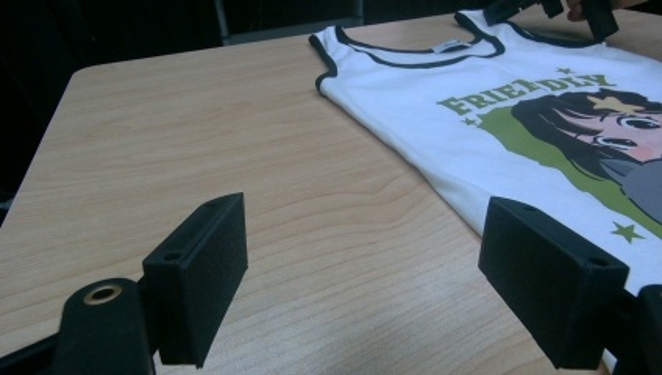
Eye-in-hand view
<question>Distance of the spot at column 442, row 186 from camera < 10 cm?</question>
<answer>No</answer>
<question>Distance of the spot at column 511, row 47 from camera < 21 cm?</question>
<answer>No</answer>
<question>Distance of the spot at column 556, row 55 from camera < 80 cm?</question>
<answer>Yes</answer>
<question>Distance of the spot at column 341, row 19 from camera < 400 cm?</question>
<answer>Yes</answer>
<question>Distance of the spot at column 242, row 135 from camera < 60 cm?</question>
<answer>Yes</answer>
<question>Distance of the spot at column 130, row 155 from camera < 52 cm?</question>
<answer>Yes</answer>
